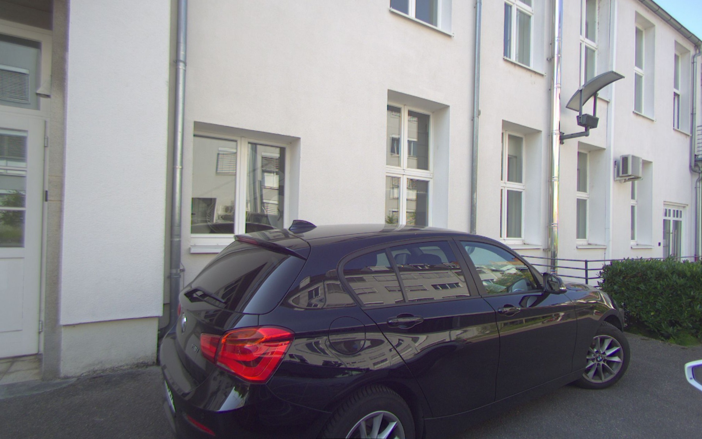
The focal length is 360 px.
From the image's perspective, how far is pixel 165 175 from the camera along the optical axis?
4.02 metres

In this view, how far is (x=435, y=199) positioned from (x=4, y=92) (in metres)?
7.97

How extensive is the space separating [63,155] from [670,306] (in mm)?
7177

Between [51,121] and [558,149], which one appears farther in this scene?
[558,149]

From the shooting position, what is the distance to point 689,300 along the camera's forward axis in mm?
4769

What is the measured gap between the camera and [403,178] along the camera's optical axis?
631cm

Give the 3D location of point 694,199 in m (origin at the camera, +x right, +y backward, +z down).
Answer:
(11.55, -12.19, -0.74)

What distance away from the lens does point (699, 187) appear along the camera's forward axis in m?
12.1

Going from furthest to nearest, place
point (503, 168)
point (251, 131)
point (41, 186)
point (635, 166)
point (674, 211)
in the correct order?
1. point (674, 211)
2. point (635, 166)
3. point (503, 168)
4. point (251, 131)
5. point (41, 186)

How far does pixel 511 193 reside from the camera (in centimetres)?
839

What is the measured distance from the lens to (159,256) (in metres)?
4.01

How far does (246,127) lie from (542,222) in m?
6.55

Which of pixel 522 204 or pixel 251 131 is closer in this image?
pixel 251 131

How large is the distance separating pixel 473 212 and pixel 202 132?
476cm

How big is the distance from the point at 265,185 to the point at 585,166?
8368 mm

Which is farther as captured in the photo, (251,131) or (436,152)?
(436,152)

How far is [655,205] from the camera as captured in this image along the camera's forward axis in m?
11.0

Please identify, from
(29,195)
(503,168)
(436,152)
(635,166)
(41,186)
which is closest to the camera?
(41,186)

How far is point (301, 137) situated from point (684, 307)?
5603 mm

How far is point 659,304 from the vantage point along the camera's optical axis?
4.92 metres

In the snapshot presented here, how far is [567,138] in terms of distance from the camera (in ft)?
27.5

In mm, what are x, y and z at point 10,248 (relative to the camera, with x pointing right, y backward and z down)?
(-3381, -3548, 254)

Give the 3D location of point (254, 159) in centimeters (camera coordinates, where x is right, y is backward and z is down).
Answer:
(-243, -884, -148)
